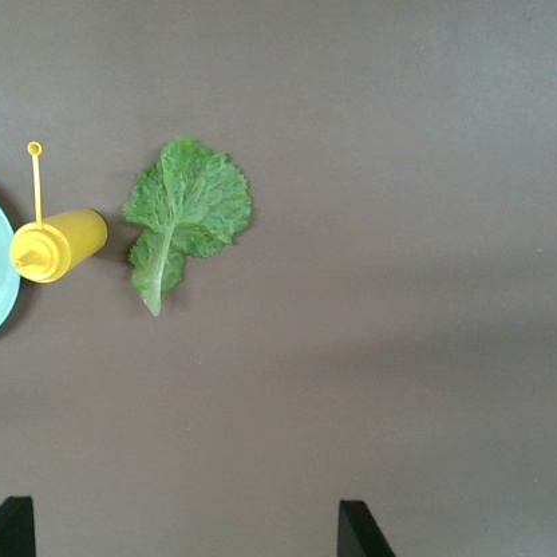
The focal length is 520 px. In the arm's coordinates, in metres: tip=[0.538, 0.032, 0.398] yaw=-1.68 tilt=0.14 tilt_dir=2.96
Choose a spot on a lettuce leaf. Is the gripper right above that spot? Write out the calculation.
Lettuce leaf: pixel (190, 201)
Where the gripper would land: (215, 284)
Gap right in the image ≈ -0.023 m
Gap up in the image ≈ 0.087 m
Image right, in the arm's axes = (cos(yaw), sin(yaw)) = (cos(-1.68), sin(-1.68)) = (-0.109, -0.994)
Image up, in the arm's axes = (-sin(yaw), cos(yaw)) = (0.994, -0.109)
Move = gap right * image right + gap up * image up = -0.023 * (-0.109, -0.994) + 0.087 * (0.994, -0.109) = (0.089, 0.013) m
Goal = tip + move = (0.538, 0.032) + (0.089, 0.013) = (0.627, 0.045) m
Distance to move = sqrt(0.089^2 + 0.013^2) = 0.090 m
Lined up (within 0.02 m)? 0.090 >= 0.02, so no
